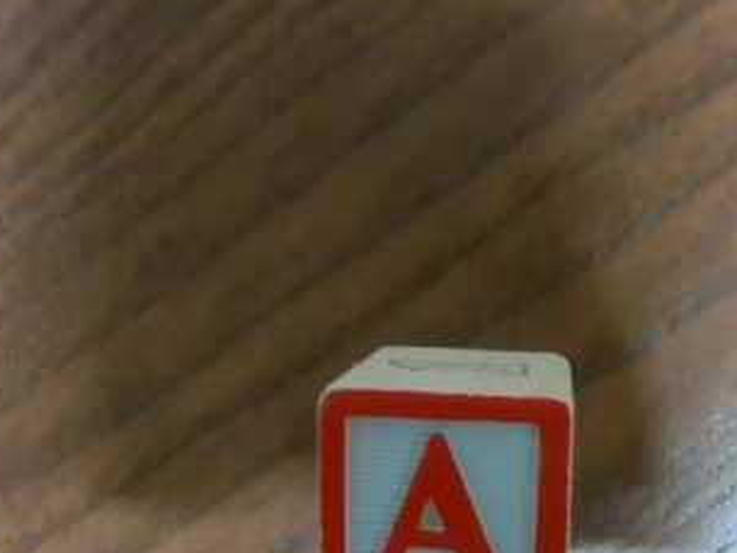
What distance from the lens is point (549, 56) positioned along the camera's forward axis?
0.113 m

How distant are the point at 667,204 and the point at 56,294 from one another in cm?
9.6

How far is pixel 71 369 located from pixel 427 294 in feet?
0.196

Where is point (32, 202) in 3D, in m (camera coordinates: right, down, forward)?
(-0.052, -0.011, 0.133)

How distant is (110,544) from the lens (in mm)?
134

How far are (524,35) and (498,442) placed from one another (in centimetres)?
6.0

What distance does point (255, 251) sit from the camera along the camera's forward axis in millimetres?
125

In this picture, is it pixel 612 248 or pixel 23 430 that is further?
pixel 23 430

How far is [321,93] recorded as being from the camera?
0.398 feet

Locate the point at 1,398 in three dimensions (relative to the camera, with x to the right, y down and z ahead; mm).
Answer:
(-60, 20, 137)

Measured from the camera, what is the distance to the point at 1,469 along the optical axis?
0.138 meters

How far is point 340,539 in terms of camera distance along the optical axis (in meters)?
0.092

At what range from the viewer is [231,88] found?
4.89 inches

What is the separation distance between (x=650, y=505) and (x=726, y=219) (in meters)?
0.044

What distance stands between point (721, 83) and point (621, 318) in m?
0.036

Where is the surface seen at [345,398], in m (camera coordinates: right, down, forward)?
(-0.002, 0.014, 0.091)

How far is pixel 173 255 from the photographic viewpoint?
0.128m

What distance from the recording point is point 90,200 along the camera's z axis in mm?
131

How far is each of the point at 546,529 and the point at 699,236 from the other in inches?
1.97

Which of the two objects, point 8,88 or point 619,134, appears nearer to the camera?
point 619,134

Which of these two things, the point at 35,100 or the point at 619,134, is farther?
the point at 35,100
